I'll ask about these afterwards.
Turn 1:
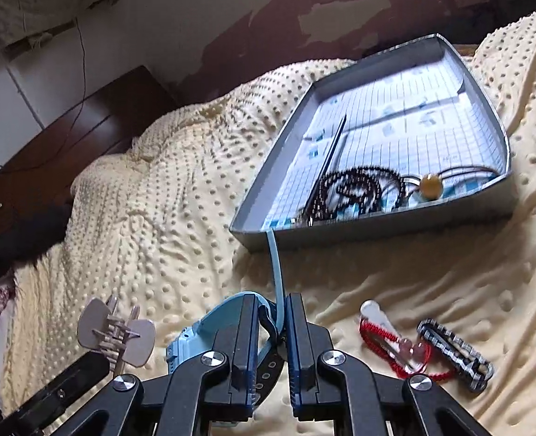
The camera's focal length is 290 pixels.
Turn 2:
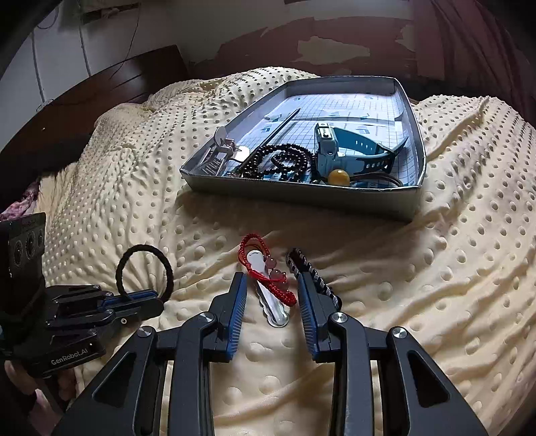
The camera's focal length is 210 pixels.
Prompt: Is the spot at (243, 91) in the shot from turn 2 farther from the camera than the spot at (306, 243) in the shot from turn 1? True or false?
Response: true

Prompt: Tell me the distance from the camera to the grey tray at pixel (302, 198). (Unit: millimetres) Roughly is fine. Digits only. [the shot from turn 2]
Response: 157

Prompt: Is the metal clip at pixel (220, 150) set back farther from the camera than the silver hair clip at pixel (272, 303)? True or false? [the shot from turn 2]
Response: true

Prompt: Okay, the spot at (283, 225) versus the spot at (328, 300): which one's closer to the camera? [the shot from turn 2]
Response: spot at (328, 300)

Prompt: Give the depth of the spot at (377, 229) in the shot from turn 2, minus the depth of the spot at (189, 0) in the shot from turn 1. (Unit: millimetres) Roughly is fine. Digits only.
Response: -911

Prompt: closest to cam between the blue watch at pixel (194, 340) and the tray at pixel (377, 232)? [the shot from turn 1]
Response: blue watch

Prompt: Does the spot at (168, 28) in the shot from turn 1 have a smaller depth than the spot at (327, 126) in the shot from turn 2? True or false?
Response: false

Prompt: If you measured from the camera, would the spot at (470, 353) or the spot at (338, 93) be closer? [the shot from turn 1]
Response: spot at (470, 353)

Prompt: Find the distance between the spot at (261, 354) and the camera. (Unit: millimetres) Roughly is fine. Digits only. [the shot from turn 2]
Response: 102

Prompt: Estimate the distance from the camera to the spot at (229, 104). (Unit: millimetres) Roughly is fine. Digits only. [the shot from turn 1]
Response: 667

